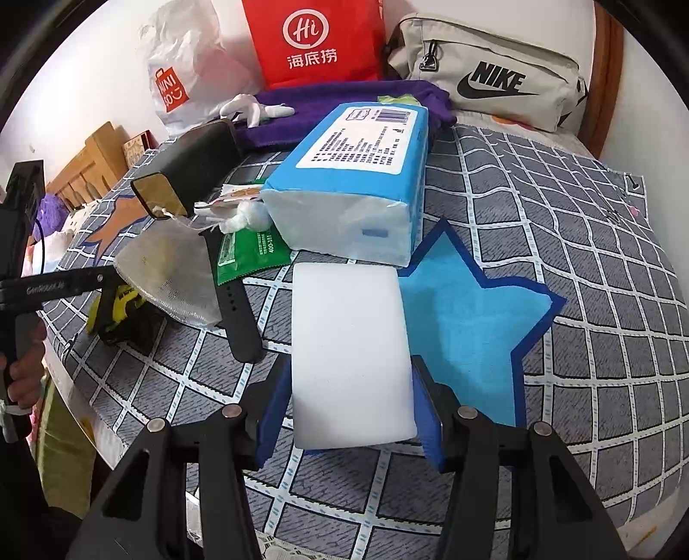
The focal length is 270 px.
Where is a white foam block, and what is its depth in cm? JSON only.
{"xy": [352, 397], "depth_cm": 9.7}
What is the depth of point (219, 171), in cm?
25.4
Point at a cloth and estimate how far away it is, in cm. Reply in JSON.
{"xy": [312, 104], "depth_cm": 37.2}
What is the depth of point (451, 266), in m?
0.162
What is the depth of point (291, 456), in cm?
11.1
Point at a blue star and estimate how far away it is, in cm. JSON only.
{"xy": [472, 325], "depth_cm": 13.6}
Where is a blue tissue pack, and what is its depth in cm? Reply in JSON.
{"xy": [345, 195], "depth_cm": 13.1}
